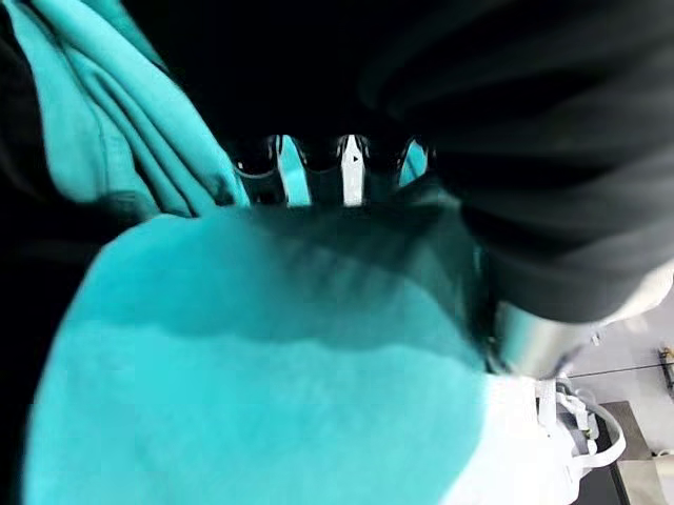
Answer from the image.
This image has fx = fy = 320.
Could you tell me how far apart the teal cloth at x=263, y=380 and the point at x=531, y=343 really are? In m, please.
about 0.069 meters

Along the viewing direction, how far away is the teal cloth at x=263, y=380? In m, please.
about 0.080 meters

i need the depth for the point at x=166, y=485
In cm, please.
about 7.2 centimeters

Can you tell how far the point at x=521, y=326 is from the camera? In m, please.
about 0.082 meters

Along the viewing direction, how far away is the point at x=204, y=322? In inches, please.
about 3.4 inches

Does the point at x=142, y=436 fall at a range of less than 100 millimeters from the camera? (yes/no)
yes

